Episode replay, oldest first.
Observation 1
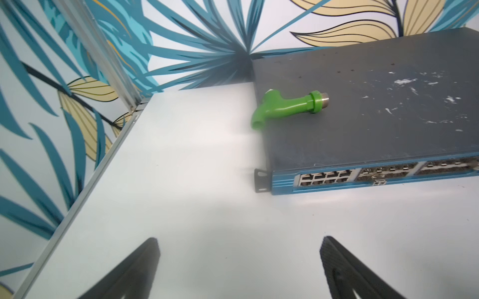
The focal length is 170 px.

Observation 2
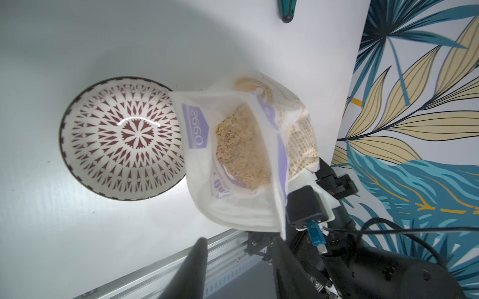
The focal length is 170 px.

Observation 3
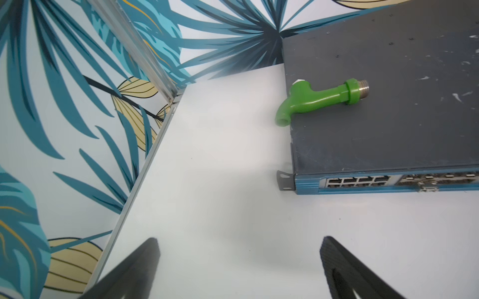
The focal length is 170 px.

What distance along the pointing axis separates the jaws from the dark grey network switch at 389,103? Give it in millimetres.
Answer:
129 mm
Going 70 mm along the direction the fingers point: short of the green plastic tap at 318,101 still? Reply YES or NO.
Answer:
YES
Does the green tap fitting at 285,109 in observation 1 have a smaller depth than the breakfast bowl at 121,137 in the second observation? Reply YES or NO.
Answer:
NO
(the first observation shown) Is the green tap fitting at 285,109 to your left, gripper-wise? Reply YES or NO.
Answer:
NO
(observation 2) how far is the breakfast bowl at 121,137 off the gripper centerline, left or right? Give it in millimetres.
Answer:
Left: 133 mm
